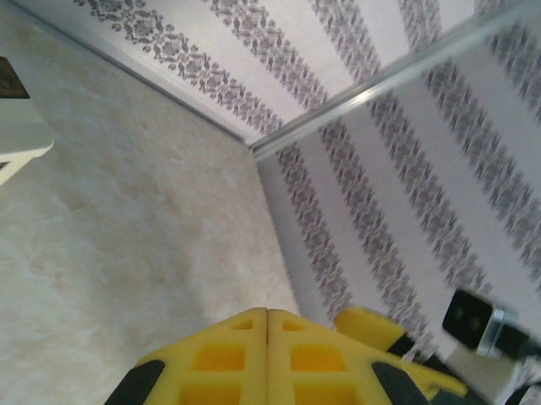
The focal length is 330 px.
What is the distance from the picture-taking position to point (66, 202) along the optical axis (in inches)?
14.63

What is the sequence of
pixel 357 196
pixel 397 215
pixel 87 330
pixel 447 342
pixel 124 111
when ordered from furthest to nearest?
pixel 357 196
pixel 397 215
pixel 447 342
pixel 124 111
pixel 87 330

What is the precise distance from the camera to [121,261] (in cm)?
40.2

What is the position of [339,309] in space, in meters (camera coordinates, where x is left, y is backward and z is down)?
(-0.172, -0.768, 0.241)

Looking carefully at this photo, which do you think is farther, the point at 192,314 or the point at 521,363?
the point at 192,314

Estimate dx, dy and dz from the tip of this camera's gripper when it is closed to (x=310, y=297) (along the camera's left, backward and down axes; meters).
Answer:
(-0.109, -0.703, 0.187)

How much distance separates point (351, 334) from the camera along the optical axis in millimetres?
271

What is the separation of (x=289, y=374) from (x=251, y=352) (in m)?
0.011

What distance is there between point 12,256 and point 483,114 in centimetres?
82.4

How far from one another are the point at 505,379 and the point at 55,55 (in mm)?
593

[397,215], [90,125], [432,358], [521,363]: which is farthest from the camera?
[397,215]

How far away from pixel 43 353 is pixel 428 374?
31.4 centimetres

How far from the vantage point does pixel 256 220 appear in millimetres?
748

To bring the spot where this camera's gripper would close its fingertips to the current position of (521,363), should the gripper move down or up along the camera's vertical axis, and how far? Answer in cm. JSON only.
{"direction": "down", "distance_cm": 7.7}

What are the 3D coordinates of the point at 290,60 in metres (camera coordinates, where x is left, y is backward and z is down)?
(-0.053, -0.684, -0.300)

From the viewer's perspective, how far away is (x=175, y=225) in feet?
1.679

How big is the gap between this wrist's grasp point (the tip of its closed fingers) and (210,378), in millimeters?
36

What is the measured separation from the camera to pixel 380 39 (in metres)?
0.694

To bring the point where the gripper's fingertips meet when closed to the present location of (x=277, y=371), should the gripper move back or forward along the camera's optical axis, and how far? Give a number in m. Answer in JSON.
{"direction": "back", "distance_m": 0.033}

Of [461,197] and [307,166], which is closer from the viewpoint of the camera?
[461,197]

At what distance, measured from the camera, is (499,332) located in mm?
234

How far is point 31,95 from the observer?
1.271 ft

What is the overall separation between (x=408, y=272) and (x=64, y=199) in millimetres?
647

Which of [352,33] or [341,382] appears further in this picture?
[352,33]

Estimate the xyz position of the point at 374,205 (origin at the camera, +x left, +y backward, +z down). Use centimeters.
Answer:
(-25.3, -76.9, 0.0)

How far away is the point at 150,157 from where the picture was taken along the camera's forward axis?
0.525 meters

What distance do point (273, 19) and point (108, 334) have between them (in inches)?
21.77
